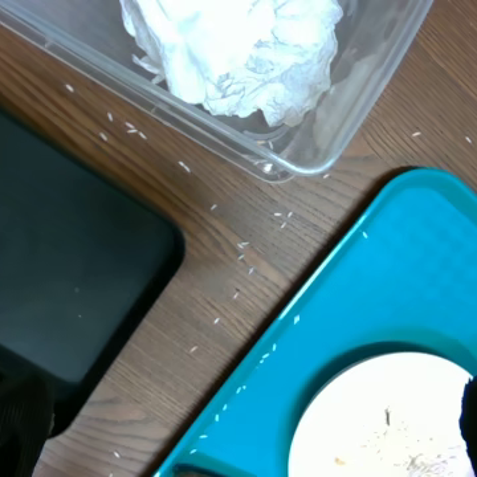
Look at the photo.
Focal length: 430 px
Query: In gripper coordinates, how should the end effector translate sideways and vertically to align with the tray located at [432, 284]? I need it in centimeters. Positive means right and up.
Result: 14.9, -12.4
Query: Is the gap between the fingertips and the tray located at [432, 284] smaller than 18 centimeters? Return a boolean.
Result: False
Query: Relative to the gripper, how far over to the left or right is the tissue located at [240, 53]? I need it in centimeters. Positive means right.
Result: -1.2
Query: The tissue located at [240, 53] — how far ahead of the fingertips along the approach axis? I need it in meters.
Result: 0.253
